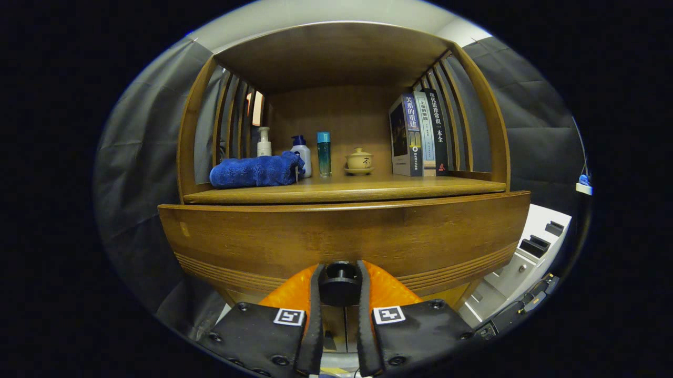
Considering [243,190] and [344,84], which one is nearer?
[243,190]

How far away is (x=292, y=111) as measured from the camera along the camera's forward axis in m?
0.538

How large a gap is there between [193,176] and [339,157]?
17.41 inches

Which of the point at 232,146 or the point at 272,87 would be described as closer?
the point at 232,146

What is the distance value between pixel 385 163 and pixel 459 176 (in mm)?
277

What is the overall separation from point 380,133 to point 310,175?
28.8cm

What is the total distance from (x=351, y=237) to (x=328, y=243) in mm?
26

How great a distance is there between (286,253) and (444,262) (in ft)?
0.652

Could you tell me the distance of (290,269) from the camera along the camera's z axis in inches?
7.11

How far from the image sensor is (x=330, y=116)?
540mm

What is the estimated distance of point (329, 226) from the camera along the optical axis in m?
0.172

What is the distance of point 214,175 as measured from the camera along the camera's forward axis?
270mm

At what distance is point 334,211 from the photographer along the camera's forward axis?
0.169 m

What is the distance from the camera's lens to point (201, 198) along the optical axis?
0.689 ft

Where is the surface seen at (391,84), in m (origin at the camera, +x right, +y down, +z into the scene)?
(0.189, -0.475, 0.490)

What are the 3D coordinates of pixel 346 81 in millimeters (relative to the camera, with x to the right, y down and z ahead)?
(18, -465, 480)

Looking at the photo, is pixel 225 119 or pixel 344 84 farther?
pixel 344 84

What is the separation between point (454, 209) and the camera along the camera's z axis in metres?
0.166

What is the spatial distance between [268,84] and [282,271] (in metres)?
0.631

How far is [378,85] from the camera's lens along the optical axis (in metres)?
0.502

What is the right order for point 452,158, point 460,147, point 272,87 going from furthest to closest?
point 272,87 > point 452,158 > point 460,147

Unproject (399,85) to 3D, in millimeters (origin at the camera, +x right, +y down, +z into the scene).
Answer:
(222, -477, 492)

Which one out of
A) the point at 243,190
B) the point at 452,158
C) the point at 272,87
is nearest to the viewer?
the point at 243,190
